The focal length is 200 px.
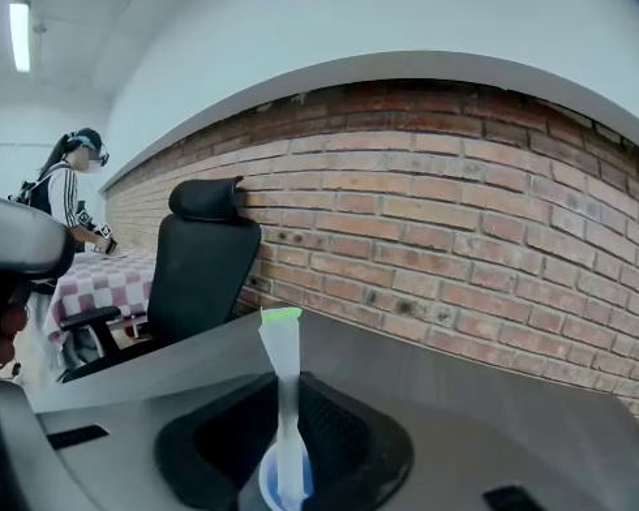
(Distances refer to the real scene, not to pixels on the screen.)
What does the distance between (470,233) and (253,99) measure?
709 mm

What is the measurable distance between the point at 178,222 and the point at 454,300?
906 millimetres

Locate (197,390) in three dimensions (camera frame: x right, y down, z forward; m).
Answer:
(-0.166, 0.189, 0.205)

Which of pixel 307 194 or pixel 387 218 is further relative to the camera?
pixel 307 194

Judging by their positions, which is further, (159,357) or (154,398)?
(159,357)

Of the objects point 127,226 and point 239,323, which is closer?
point 239,323

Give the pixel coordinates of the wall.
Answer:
[484, 243]

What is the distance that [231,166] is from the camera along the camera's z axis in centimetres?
68.3

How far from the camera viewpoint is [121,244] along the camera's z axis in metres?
1.456

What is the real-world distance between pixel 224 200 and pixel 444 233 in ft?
1.919

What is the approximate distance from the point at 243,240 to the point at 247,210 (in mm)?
159

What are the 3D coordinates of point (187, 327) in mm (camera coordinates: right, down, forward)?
(-440, 239, 541)

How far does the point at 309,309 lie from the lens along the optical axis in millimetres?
566

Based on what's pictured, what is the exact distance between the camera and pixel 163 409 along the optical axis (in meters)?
0.155

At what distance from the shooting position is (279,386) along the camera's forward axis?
9.4 cm

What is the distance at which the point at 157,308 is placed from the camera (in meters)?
0.592

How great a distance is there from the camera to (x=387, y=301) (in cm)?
47.4

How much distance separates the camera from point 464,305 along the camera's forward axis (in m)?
0.402

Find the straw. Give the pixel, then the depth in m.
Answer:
(283, 398), 0.094 m
